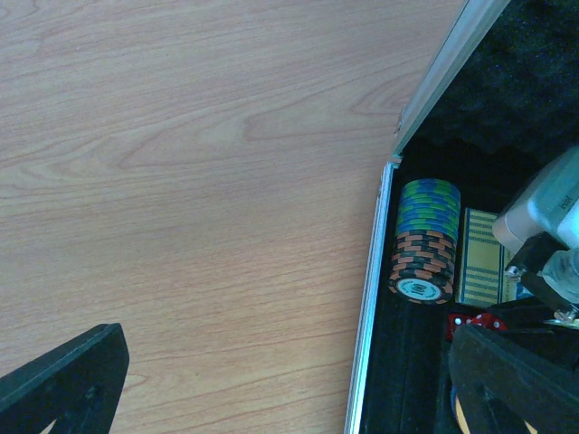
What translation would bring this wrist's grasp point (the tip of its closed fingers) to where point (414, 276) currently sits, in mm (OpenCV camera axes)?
(78, 1, 120)

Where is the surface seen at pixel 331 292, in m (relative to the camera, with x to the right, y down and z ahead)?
(0.032, 0.053, 0.253)

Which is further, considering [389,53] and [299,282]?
[389,53]

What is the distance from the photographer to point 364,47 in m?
0.316

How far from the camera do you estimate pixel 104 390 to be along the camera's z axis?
0.085 m

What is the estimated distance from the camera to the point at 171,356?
24.3 cm

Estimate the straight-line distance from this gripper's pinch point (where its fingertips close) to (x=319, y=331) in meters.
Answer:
0.158

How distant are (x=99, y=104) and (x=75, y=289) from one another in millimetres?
161

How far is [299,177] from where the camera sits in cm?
28.0

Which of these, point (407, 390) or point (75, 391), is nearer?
point (75, 391)

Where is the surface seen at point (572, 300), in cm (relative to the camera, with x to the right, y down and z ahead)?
(10.0, 2.9, 12.3)

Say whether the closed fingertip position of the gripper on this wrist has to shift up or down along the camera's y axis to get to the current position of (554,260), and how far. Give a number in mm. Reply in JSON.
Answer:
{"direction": "up", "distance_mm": 20}

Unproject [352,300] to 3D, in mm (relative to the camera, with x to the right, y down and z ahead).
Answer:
(47, 58, 250)

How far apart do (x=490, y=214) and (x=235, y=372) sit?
204 mm

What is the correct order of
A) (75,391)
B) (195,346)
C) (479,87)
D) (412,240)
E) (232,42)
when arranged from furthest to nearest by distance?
(232,42)
(195,346)
(412,240)
(479,87)
(75,391)

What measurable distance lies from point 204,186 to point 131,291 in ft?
0.312

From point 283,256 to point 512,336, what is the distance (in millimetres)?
148

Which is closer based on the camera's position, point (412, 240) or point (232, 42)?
point (412, 240)

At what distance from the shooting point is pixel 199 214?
0.274 metres

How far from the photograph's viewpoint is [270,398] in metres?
0.233

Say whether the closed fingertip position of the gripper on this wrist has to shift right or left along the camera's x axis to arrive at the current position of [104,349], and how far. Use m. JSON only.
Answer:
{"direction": "left", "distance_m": 0.045}

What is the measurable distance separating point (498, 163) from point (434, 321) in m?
0.116

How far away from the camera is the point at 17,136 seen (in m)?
0.302

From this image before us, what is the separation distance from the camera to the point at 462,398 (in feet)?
0.290

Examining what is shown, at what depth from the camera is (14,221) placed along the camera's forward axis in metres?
0.278

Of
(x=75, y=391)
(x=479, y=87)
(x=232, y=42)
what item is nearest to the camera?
(x=75, y=391)

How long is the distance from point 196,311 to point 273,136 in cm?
14.9
